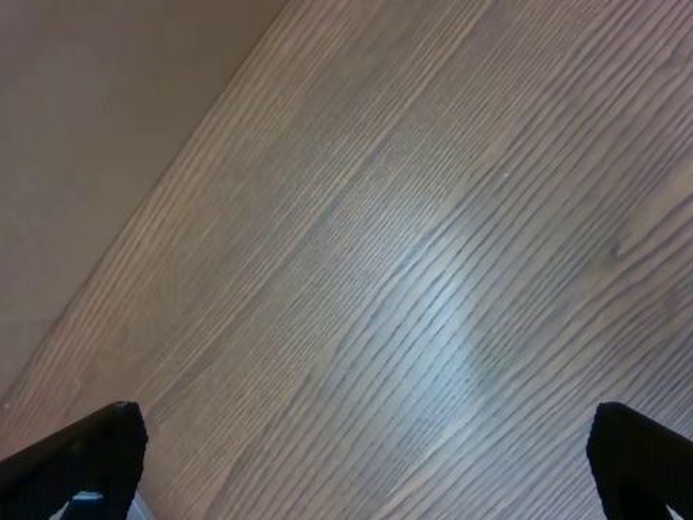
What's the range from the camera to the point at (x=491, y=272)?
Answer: 0.381 metres.
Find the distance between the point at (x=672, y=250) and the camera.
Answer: 0.340 metres.
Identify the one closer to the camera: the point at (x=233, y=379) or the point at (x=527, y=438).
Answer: The point at (x=527, y=438).
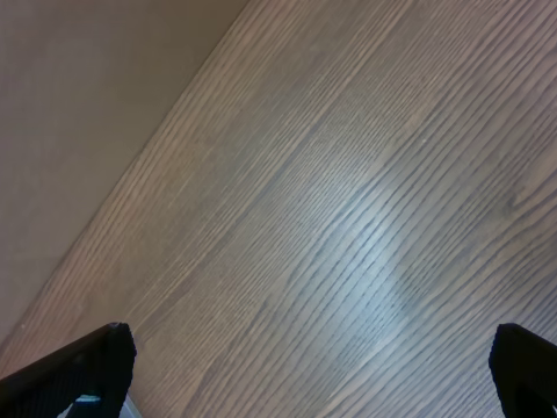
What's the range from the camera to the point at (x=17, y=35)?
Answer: 0.318 metres.
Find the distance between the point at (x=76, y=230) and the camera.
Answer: 0.521 metres.
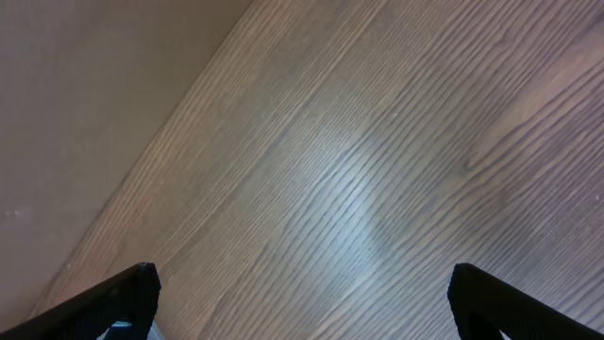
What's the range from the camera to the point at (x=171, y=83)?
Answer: 0.448 metres.
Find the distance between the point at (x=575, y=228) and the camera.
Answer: 0.322 metres.
